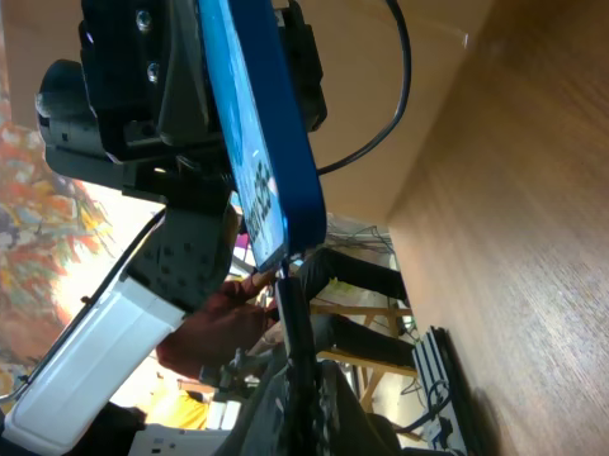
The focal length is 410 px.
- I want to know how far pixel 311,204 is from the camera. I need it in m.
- approx. 0.06 m
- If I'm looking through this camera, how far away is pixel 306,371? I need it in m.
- approx. 0.08 m
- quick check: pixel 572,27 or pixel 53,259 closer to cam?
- pixel 572,27
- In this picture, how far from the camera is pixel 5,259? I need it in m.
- approx. 2.65 m
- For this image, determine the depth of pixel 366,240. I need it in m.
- approx. 2.44 m
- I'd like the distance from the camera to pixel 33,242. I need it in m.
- approx. 2.59 m
